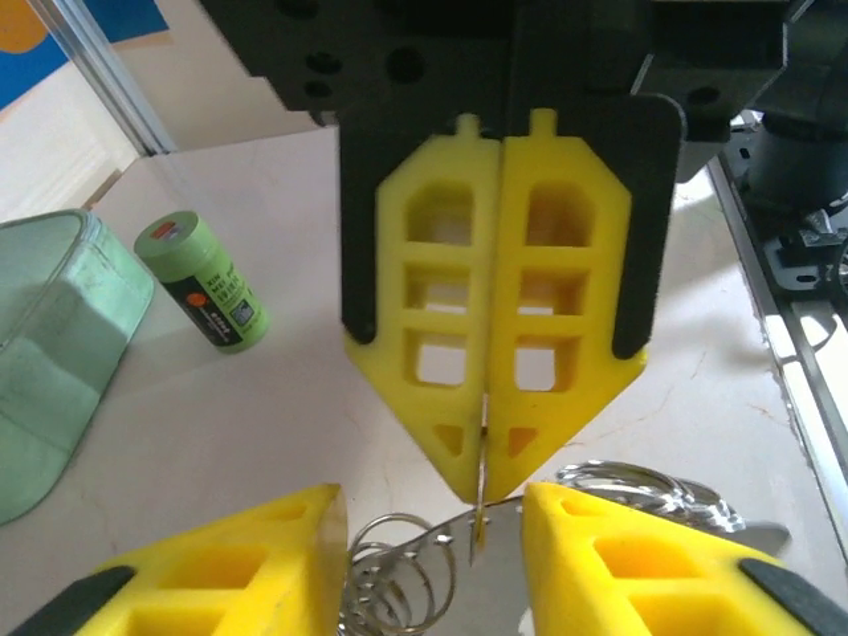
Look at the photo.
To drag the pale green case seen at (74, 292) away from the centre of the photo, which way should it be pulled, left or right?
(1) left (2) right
(1) left
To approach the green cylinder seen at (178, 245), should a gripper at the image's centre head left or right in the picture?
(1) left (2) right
(1) left
